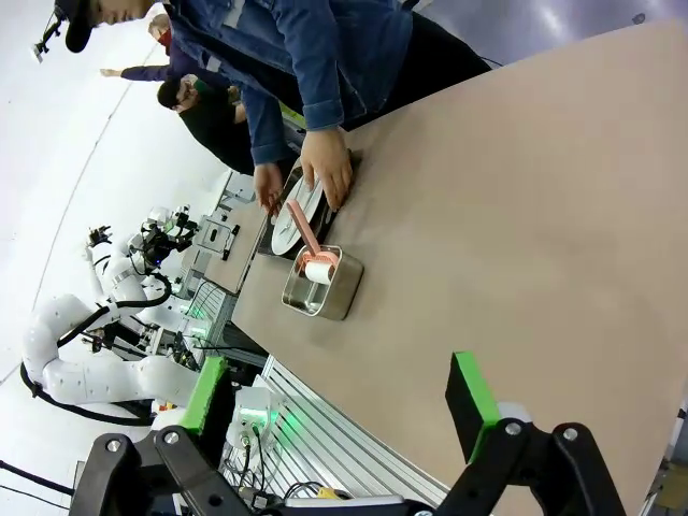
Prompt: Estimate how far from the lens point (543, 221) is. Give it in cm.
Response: 40.2 cm

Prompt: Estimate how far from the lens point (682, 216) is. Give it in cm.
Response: 25.9 cm

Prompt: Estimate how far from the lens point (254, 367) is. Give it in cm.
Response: 213.9 cm

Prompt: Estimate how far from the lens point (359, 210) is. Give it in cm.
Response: 77.6 cm

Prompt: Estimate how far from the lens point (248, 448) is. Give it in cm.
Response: 98.0 cm

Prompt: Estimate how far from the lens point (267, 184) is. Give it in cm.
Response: 101.1 cm

